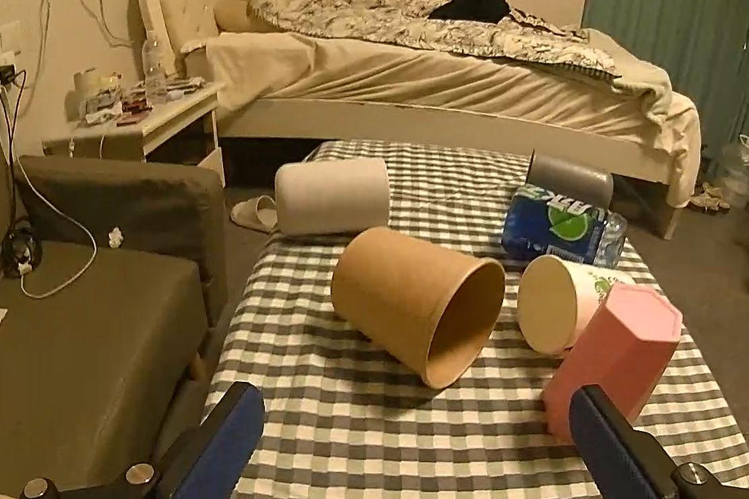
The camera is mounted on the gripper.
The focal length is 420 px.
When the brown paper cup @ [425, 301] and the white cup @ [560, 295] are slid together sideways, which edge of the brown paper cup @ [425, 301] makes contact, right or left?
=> right
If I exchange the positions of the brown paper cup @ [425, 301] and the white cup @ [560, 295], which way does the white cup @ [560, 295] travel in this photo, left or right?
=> left
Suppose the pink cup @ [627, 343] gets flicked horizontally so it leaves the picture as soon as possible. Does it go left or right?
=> right
